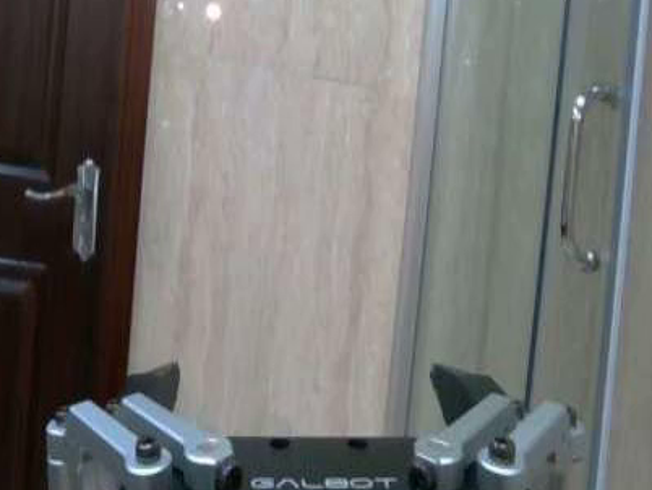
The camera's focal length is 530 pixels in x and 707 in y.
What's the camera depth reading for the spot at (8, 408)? 983 mm
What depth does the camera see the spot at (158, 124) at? 913 mm
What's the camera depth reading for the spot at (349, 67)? 983 mm
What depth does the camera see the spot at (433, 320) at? 1028 mm
